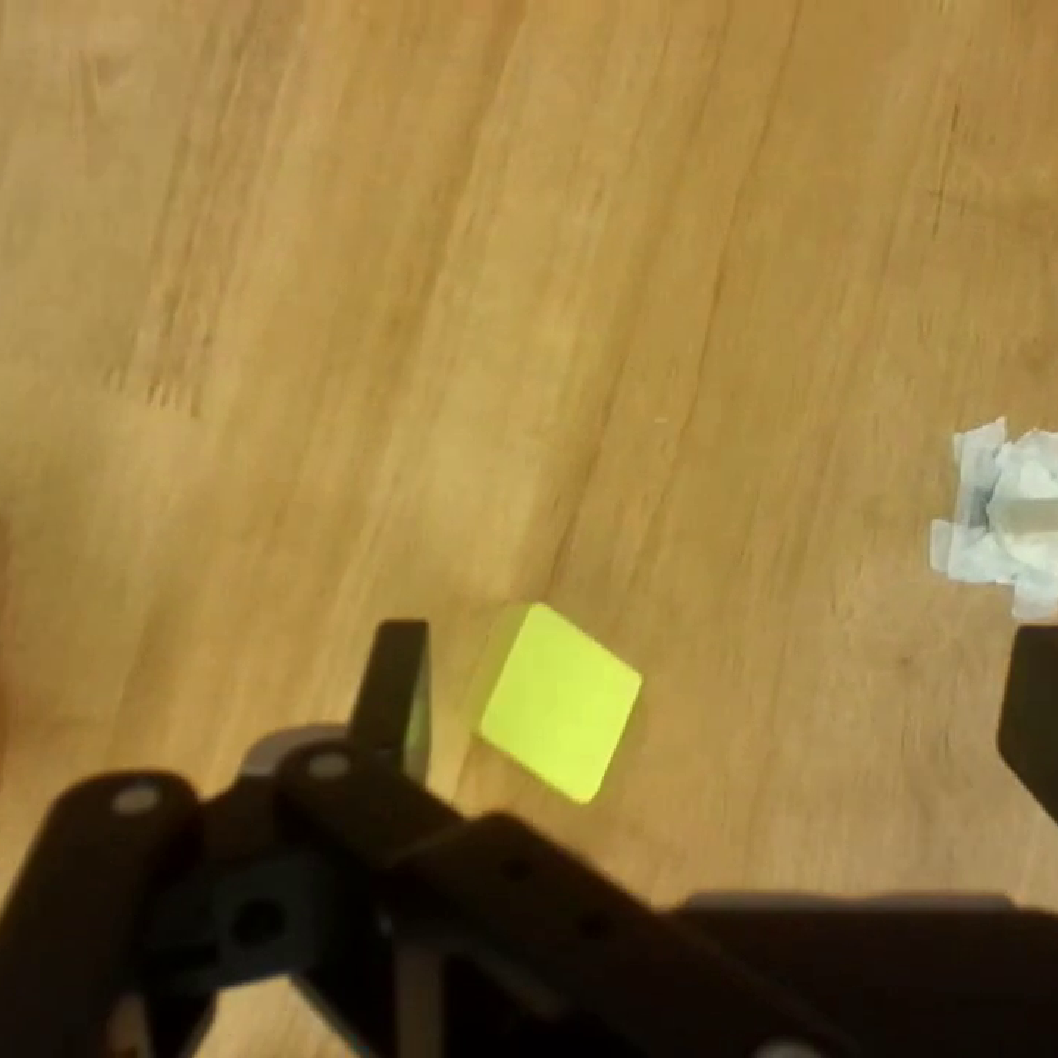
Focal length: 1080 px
(1) how wide is the green block seen at (565, 688), more than 7 cm? Return a boolean.
Solution: false
